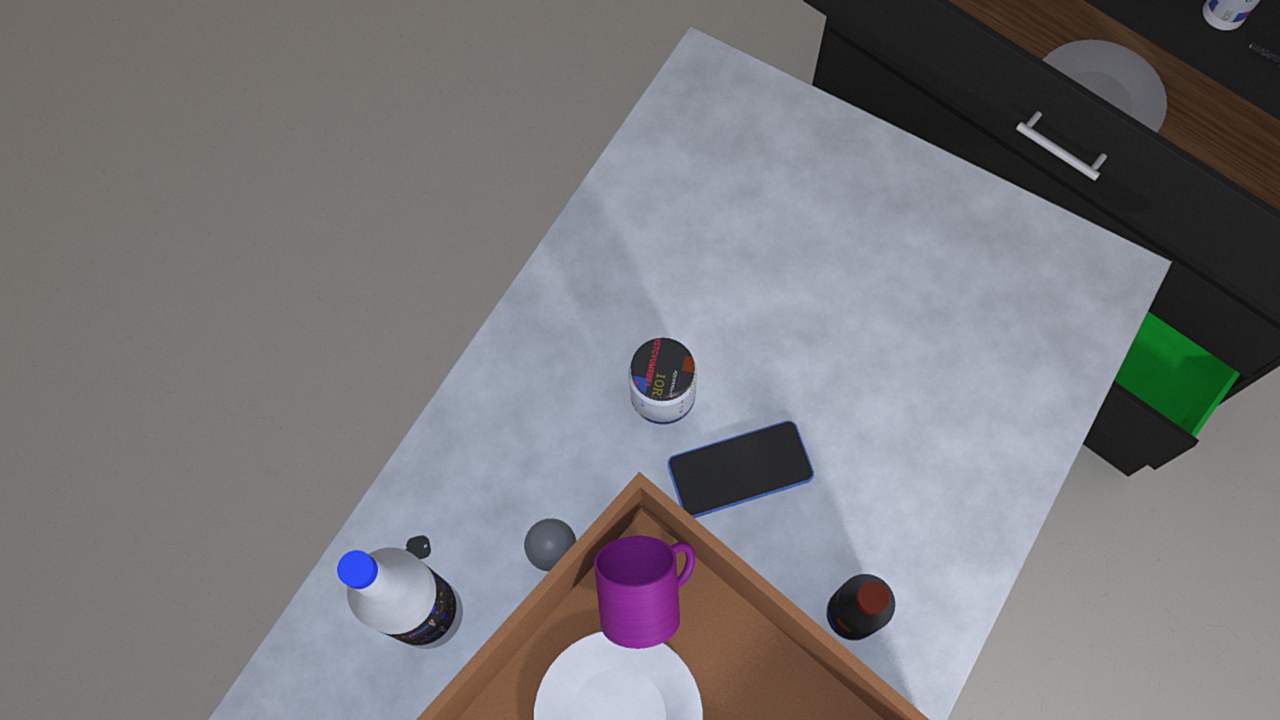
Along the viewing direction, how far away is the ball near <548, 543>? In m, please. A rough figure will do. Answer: 1.2
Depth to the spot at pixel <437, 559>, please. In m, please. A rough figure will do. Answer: 1.2
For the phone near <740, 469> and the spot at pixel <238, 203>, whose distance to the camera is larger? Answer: spot at pixel <238, 203>
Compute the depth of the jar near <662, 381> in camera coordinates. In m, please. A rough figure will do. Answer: 1.2
